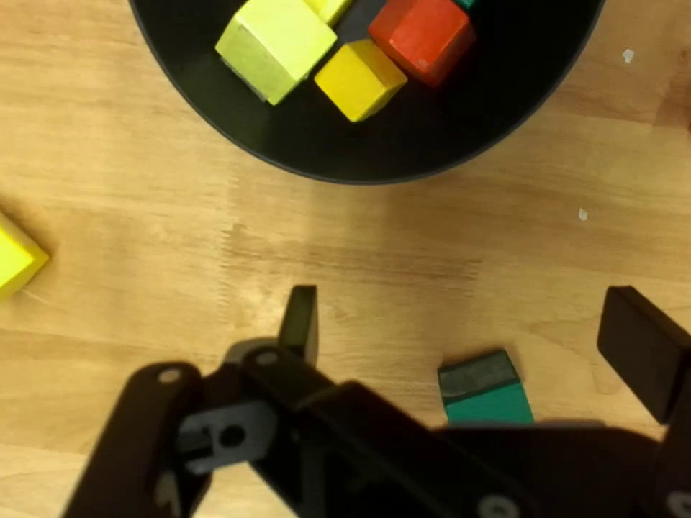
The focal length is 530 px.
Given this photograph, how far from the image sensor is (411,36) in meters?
0.211

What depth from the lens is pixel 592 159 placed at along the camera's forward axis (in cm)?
25.6

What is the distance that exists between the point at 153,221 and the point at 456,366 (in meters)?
0.179

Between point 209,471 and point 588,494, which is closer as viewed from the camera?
point 588,494

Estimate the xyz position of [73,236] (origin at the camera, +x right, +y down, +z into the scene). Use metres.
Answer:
(-0.143, -0.012, 0.285)

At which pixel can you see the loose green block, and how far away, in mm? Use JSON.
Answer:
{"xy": [489, 398], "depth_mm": 254}

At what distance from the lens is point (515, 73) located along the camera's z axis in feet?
0.665

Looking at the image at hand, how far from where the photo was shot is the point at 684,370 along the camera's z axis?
11.9cm

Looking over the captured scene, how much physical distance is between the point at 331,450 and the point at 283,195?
7.70 inches

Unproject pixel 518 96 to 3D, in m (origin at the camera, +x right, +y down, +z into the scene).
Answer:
(0.065, -0.061, 0.194)

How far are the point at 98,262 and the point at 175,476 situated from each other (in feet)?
0.763

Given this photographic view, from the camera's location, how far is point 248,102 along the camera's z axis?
22.0 centimetres

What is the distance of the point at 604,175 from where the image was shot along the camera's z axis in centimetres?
25.8

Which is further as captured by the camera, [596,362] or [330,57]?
[596,362]

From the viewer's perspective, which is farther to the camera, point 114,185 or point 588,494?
point 114,185

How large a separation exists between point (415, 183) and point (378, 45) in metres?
0.068

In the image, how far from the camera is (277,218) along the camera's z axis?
27.5 cm

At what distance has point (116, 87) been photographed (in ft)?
0.861
